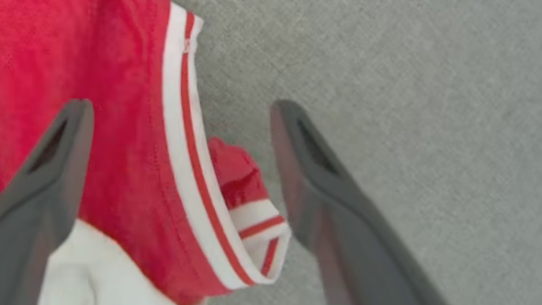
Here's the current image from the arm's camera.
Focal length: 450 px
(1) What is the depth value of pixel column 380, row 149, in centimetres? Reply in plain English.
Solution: The depth of pixel column 380, row 149 is 25.2cm.
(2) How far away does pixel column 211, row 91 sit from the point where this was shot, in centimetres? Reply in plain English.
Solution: Pixel column 211, row 91 appears at a camera distance of 20.1cm.
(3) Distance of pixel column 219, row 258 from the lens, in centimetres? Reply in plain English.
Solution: Pixel column 219, row 258 appears at a camera distance of 17.6cm.
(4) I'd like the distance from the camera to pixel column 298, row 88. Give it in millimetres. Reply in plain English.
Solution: Relative to the camera, pixel column 298, row 88 sits at a depth of 220mm.
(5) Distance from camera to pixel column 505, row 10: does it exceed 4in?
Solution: Yes
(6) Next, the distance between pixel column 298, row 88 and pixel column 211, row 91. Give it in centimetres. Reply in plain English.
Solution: Taking depth into account, pixel column 298, row 88 and pixel column 211, row 91 are 4.3cm apart.
